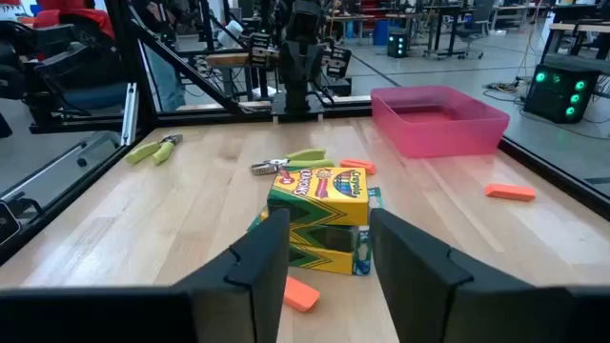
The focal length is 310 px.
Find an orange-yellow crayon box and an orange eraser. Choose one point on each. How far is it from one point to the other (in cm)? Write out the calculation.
Orange-yellow crayon box: pixel (322, 194), depth ≈ 28.6 cm
Orange eraser: pixel (301, 295), depth ≈ 28.0 cm
Gap across the image ≈ 9.3 cm
Depth gap = 28.6 - 28.0 = 0.6 cm
Distance = √(gap across the image² + depth gap²) = √(9.3² + 0.6²) = 9.3 cm
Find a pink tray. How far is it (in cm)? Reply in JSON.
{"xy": [437, 123], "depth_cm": 50.0}
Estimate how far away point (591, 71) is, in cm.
270.5
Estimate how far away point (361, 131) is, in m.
0.658
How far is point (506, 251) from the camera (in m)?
0.330
